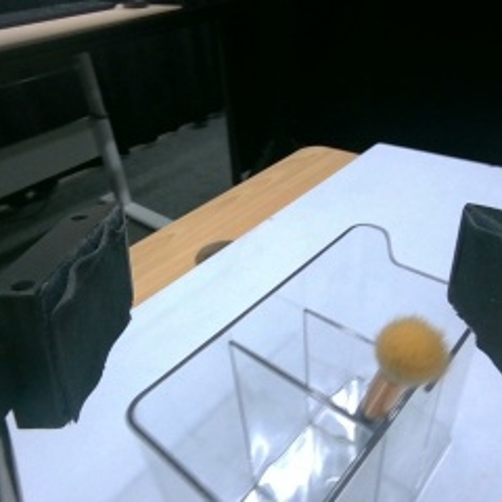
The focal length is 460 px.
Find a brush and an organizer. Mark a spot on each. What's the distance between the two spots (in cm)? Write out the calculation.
Brush: at (411, 348), depth ~ 7.9 cm
Organizer: at (254, 431), depth ~ 17.5 cm
Gap in the image plane ~ 6.0 cm
Depth gap = 17.5 - 7.9 = 9.6 cm
Straight-line distance = sqrt(gap in the image plane**2 + depth gap**2) = sqrt(6.0**2 + 9.6**2) = 11.3 cm
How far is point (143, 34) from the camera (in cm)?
106.9
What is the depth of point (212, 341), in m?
0.150
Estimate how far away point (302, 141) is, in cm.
130.6
